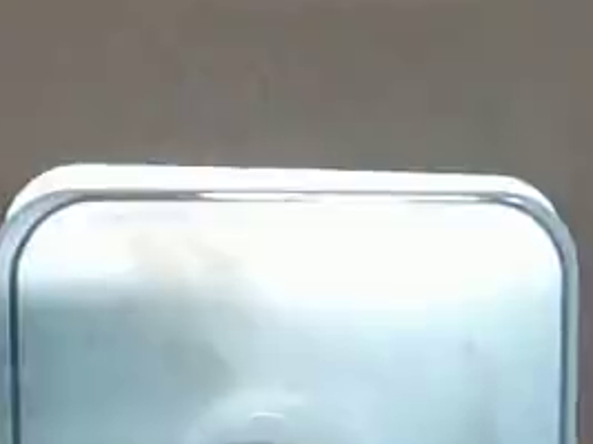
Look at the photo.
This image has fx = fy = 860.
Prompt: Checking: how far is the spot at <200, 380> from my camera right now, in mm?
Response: 205 millimetres

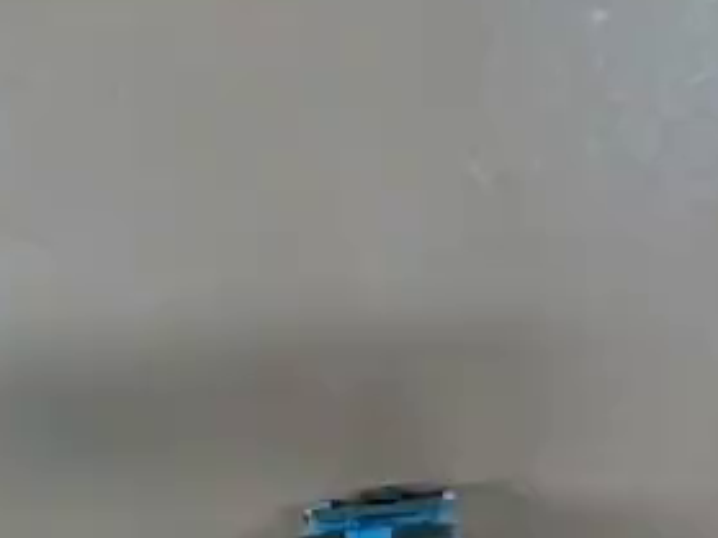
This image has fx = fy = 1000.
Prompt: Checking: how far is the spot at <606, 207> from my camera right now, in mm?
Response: 198 millimetres

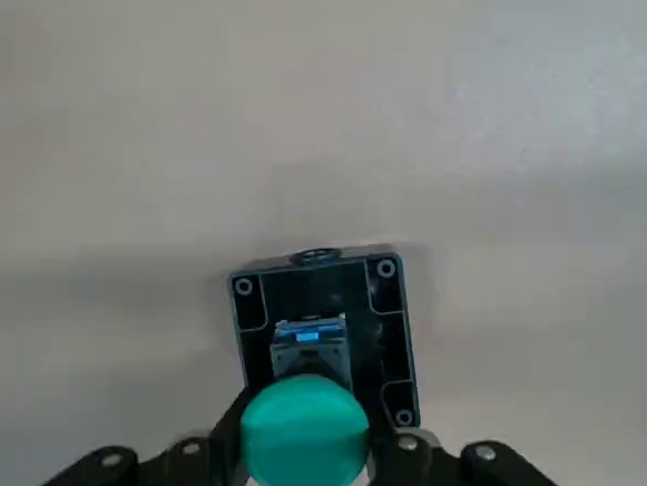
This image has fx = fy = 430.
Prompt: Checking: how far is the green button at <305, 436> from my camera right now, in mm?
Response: 125 millimetres

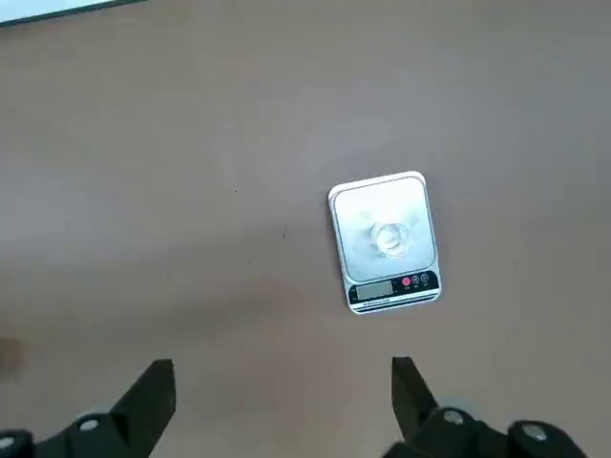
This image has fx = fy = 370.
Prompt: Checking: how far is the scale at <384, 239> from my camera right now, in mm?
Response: 553 millimetres

